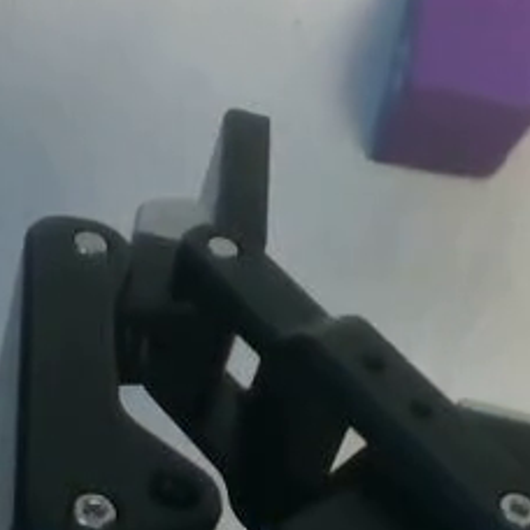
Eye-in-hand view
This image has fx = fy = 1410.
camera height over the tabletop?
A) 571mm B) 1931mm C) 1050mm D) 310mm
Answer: D
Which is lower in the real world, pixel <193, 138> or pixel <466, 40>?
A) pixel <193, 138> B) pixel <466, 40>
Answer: A
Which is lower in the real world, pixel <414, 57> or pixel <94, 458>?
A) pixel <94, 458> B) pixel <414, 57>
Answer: B
